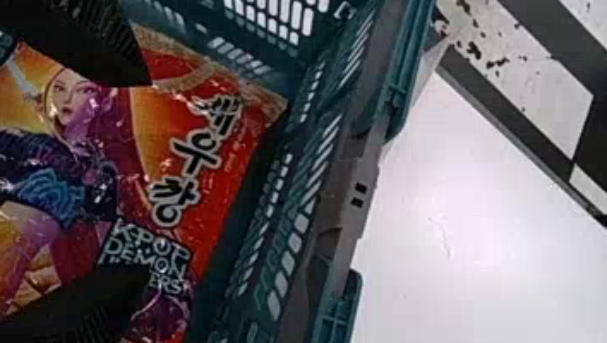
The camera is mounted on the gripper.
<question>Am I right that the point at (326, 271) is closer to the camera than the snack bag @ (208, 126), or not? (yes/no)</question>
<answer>yes</answer>
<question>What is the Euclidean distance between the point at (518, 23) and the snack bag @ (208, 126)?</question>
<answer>Straight line: 74.1in.</answer>
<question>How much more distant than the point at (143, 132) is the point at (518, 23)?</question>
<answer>by 57.8in</answer>
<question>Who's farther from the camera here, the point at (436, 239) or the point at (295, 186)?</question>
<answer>The point at (436, 239), by depth.</answer>
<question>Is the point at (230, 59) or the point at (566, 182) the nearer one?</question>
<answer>The point at (230, 59), by the look of it.</answer>
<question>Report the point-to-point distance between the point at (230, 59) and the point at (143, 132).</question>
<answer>That's roughly 3.7in.</answer>
